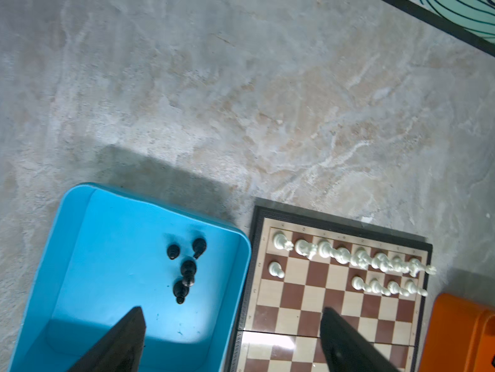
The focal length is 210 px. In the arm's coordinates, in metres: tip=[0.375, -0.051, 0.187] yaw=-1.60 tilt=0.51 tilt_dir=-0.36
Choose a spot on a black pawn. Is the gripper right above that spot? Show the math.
Black pawn: at (199, 245)
Spot straight below the gripper: (206, 244)
Offset right in the picture ≈ -0.007 m
Offset up in the picture ≈ -0.001 m
Picture right, in the arm's axes = (cos(yaw), sin(yaw)) = (cos(-1.60), sin(-1.60)) = (-0.029, -1.000)
Picture up, in the arm's axes = (-sin(yaw), cos(yaw)) = (1.000, -0.029)
Move = offset right · picture right + offset up · picture up = -0.007 · (-0.029, -1.000) + (-0.001) · (1.000, -0.029) = (-0.001, 0.007) m
Goal = tip + move = (0.375, -0.051) + (-0.001, 0.007) = (0.374, -0.044) m
Length of the move = √((-0.001)² + 0.007²) = 0.007 m
Lined up (within 0.02 m)? 0.007 < 0.02, so yes
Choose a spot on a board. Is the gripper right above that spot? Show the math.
Board: at (277, 349)
Spot straight below the gripper: (206, 244)
Offset right in the picture ≈ 0.093 m
Offset up in the picture ≈ -0.133 m
Picture right, in the arm's axes = (cos(yaw), sin(yaw)) = (cos(-1.60), sin(-1.60)) = (-0.029, -1.000)
Picture up, in the arm's axes = (-sin(yaw), cos(yaw)) = (1.000, -0.029)
Move = offset right · picture right + offset up · picture up = 0.093 · (-0.029, -1.000) + (-0.133) · (1.000, -0.029) = (-0.136, -0.089) m
Goal = tip + move = (0.375, -0.051) + (-0.136, -0.089) = (0.239, -0.140) m
Length of the move = √((-0.136)² + (-0.089)²) = 0.163 m
Lined up (within 0.02 m)? 0.163 ≥ 0.02, so no
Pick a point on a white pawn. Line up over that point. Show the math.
White pawn: at (275, 269)
Spot straight below the gripper: (206, 244)
Offset right in the picture ≈ 0.085 m
Offset up in the picture ≈ -0.033 m
Picture right, in the arm's axes = (cos(yaw), sin(yaw)) = (cos(-1.60), sin(-1.60)) = (-0.029, -1.000)
Picture up, in the arm's axes = (-sin(yaw), cos(yaw)) = (1.000, -0.029)
Move = offset right · picture right + offset up · picture up = 0.085 · (-0.029, -1.000) + (-0.033) · (1.000, -0.029) = (-0.035, -0.084) m
Goal = tip + move = (0.375, -0.051) + (-0.035, -0.084) = (0.340, -0.135) m
Length of the move = √((-0.035)² + (-0.084)²) = 0.091 m
Lined up before moving (within 0.02 m)? 0.091 ≥ 0.02, so no
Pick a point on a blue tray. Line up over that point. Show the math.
Blue tray: at (107, 270)
Spot straight below the gripper: (206, 244)
Offset right in the picture ≈ -0.112 m
Offset up in the picture ≈ -0.028 m
Picture right, in the arm's axes = (cos(yaw), sin(yaw)) = (cos(-1.60), sin(-1.60)) = (-0.029, -1.000)
Picture up, in the arm's axes = (-sin(yaw), cos(yaw)) = (1.000, -0.029)
Move = offset right · picture right + offset up · picture up = -0.112 · (-0.029, -1.000) + (-0.028) · (1.000, -0.029) = (-0.025, 0.113) m
Goal = tip + move = (0.375, -0.051) + (-0.025, 0.113) = (0.350, 0.062) m
Length of the move = √((-0.025)² + 0.113²) = 0.116 m
Lined up before moving (within 0.02 m)? 0.116 ≥ 0.02, so no
